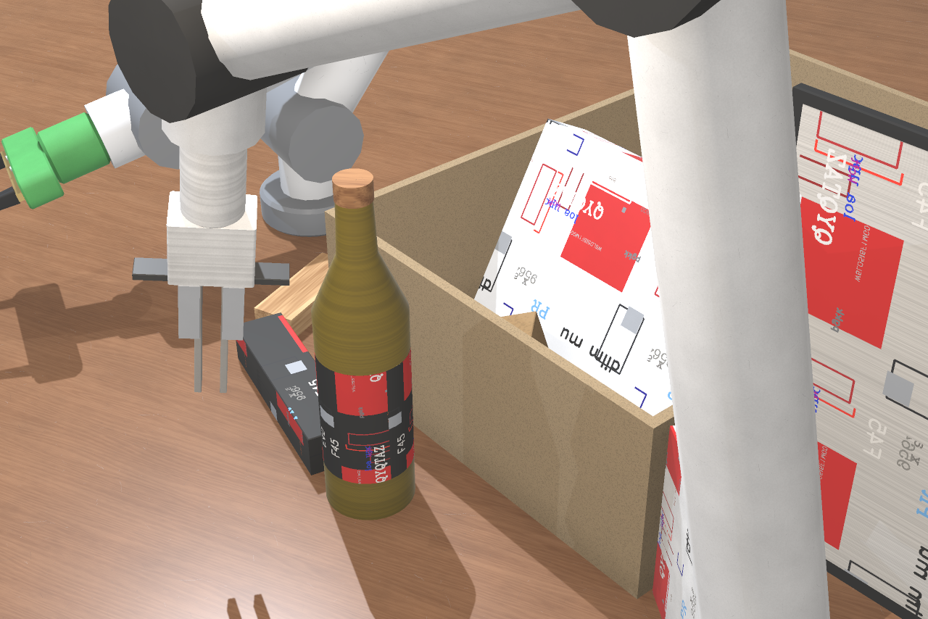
depth from camera for the bottle at <363, 365> -> Roughly 1020 mm from the viewpoint.
Estimate how far from the lens the spot at <251, 341> is. -> The spot at <251, 341> sits about 1252 mm away.
What's the depth of the box at <285, 383> in this frame? -> The camera is 1198 mm from the box at <285, 383>.
The spot at <316, 424> is how far from the camera? -> Depth: 1150 mm.
Which is nearer to us in this shot, the spot at <564, 256> or the spot at <705, 190>? -> The spot at <705, 190>, by the look of it.
distance from camera to the spot at <8, 441>? -> It's about 1197 mm away.
Along the viewing direction, how far away is the spot at <473, 288>? -> It's roughly 1358 mm from the lens.
